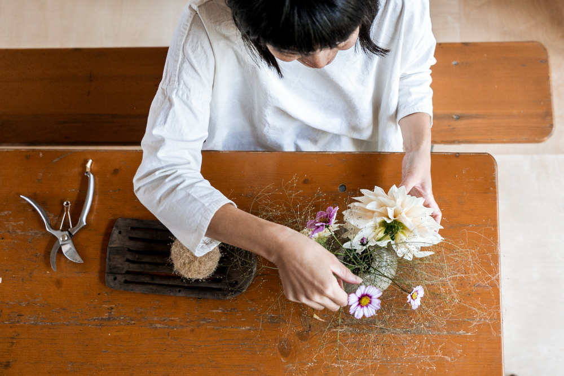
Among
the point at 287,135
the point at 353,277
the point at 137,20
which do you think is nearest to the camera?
the point at 353,277

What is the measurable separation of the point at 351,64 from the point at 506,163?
1176 millimetres

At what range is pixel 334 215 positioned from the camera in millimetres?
713

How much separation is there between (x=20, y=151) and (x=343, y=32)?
2.86ft

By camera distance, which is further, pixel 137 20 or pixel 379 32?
pixel 137 20

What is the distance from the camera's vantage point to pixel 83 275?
37.3 inches

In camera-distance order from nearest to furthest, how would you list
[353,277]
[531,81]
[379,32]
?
[353,277] < [379,32] < [531,81]

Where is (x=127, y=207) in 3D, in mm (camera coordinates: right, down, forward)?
(-362, 46, 986)

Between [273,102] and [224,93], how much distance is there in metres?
0.11

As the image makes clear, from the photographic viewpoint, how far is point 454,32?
1.94 m

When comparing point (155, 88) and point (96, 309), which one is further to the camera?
point (155, 88)

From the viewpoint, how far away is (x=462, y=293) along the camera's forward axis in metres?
0.89

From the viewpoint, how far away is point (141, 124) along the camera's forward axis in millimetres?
1325

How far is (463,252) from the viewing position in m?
0.90

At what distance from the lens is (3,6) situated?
2062mm

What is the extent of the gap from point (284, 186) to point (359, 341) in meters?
0.37

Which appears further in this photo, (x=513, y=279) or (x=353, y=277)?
(x=513, y=279)

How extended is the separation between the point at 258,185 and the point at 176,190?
0.78 ft

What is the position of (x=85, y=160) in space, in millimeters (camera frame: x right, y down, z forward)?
(-475, -65, 1016)

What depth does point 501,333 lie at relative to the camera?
0.88 m

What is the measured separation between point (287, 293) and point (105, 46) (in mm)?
1723

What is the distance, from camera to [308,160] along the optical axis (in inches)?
38.8

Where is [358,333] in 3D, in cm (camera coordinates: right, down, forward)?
(16, 30, 87)
